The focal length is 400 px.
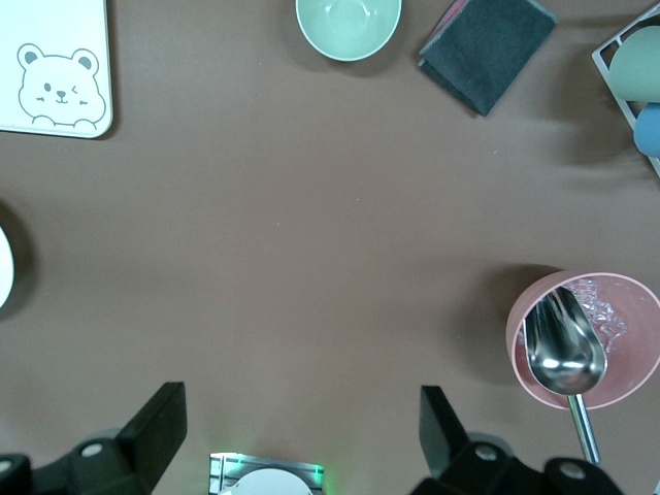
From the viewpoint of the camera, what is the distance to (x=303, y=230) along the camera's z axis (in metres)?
0.568

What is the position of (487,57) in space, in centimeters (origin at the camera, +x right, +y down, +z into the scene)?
(19.0, -23.6, 48.7)

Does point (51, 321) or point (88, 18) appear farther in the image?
point (51, 321)

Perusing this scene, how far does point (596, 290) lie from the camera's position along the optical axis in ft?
1.795

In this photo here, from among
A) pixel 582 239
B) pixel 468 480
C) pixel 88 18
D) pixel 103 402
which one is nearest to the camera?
pixel 468 480

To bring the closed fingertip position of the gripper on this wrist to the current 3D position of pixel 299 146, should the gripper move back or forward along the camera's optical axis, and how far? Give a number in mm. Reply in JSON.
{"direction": "forward", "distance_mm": 374}

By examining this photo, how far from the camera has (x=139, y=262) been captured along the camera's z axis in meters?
0.585

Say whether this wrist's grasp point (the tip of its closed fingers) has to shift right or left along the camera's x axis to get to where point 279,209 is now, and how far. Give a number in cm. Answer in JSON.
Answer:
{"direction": "left", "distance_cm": 6.3}

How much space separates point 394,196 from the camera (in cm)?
55.3

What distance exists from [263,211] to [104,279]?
26.5cm

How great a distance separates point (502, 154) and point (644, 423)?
496 millimetres

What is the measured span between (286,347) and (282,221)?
0.645 feet

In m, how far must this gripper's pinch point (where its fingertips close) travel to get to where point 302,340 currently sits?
0.457

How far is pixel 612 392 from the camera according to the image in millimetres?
539

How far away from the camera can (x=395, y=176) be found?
54.5cm

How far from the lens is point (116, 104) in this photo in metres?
0.529

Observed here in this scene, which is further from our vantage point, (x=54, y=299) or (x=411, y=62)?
(x=54, y=299)

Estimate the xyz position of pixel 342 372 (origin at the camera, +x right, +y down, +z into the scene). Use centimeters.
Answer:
(1.6, 19.3, 62.4)

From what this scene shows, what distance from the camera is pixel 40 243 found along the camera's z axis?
58.1 cm

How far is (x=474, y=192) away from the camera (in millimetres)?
549

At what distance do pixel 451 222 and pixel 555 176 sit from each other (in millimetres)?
152

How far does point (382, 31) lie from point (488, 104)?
16.0 cm

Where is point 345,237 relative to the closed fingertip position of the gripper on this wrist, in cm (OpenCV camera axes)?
(3.0, -7.6, 40.5)

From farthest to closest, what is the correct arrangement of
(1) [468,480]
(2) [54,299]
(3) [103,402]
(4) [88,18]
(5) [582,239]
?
(3) [103,402], (2) [54,299], (5) [582,239], (4) [88,18], (1) [468,480]

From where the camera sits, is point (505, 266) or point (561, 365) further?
point (505, 266)

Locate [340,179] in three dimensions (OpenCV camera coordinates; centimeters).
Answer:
(1.1, -9.5, 54.8)

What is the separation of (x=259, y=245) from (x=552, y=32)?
0.472m
